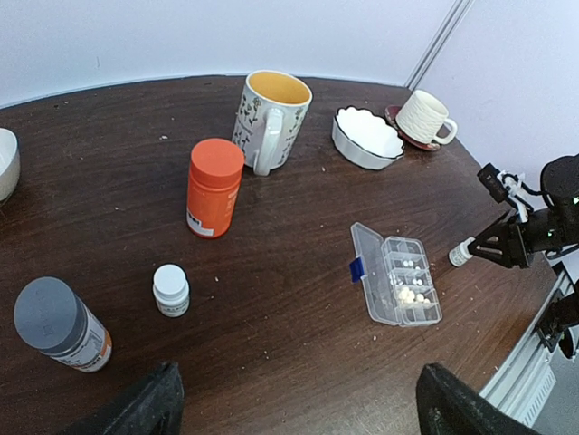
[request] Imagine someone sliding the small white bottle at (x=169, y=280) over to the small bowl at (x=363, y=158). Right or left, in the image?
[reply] Right
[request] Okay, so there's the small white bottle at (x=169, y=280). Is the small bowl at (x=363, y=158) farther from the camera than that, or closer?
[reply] Farther
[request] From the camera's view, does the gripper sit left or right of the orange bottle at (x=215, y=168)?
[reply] Right
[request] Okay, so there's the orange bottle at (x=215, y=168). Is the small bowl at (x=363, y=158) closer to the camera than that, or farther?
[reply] Farther
